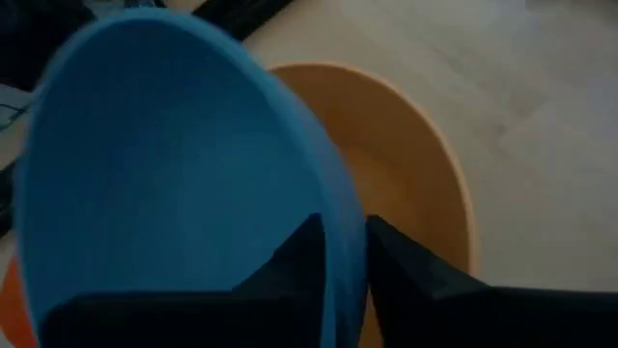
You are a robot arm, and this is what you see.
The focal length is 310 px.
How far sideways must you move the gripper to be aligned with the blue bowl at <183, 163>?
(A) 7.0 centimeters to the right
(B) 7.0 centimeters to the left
(B)
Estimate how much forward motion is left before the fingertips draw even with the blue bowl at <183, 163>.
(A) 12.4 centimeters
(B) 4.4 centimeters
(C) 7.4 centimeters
(B)
